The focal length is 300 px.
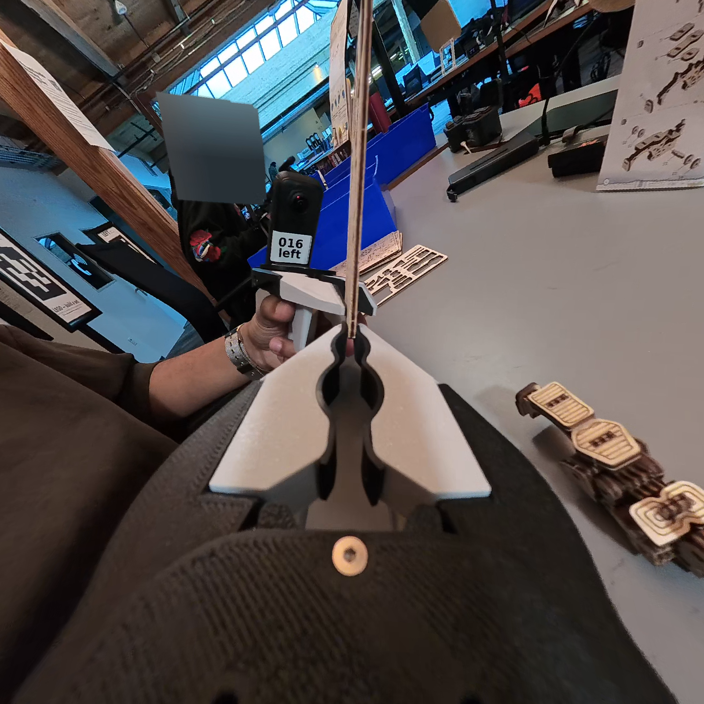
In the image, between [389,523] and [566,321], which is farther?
[566,321]

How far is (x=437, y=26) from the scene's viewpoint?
2072 mm

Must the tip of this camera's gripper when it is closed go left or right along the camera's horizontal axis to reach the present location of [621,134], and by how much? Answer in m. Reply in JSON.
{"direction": "right", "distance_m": 0.243}

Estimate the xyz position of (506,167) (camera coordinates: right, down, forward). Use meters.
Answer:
(0.241, -0.288, 0.462)

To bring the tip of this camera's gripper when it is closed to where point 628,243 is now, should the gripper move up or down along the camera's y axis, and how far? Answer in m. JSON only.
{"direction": "up", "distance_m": 0.070}

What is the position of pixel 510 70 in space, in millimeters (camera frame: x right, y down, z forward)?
(977, -1731, 1819)

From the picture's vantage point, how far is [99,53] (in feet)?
12.346

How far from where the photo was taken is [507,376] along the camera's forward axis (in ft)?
0.674

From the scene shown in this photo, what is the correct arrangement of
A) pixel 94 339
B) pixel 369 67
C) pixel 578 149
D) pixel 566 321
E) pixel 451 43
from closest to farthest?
pixel 369 67
pixel 566 321
pixel 578 149
pixel 94 339
pixel 451 43

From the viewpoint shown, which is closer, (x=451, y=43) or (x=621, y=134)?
(x=621, y=134)

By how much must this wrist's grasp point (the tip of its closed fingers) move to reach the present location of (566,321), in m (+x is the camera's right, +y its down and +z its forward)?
(0.153, -0.007, 0.058)

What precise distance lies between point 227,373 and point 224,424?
0.307 meters

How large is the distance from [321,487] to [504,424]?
0.492 feet

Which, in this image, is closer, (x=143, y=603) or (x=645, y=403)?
(x=143, y=603)

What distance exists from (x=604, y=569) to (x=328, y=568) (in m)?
0.137

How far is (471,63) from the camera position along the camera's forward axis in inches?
74.89

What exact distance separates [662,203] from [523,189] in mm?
177

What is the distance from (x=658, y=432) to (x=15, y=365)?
448 millimetres

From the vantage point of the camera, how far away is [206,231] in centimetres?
107.7

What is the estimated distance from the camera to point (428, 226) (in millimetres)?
477

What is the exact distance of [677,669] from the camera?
0.095m

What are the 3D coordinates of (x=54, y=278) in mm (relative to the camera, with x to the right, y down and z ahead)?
(-854, -210, 848)

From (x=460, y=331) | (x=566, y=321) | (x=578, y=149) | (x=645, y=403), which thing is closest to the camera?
(x=645, y=403)

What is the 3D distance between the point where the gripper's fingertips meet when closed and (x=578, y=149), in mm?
366

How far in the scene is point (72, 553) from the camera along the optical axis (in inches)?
6.81

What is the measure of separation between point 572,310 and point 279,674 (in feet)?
0.838

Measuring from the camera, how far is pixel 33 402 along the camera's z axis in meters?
0.234
